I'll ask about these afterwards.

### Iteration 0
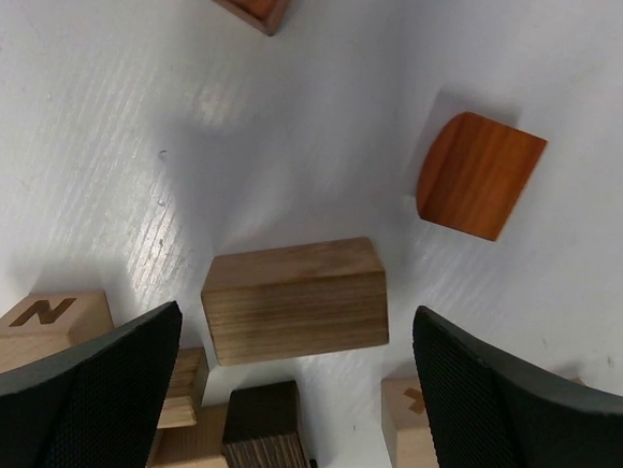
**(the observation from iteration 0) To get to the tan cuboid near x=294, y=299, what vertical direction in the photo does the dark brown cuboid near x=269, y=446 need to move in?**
up


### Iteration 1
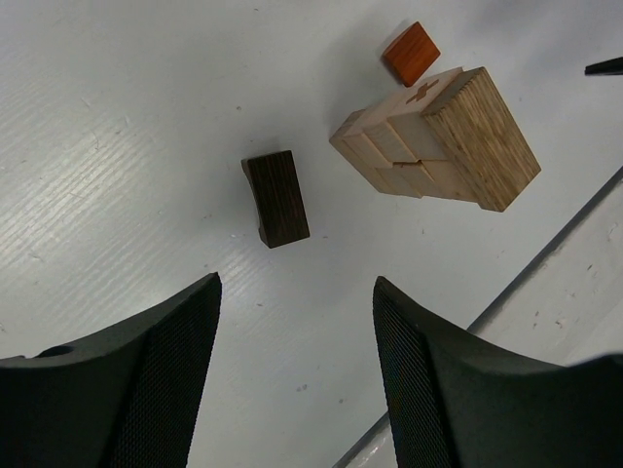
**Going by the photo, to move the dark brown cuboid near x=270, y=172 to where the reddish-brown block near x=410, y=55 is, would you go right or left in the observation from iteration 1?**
right

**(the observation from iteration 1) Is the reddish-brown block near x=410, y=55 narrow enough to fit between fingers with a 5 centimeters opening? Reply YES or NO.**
YES

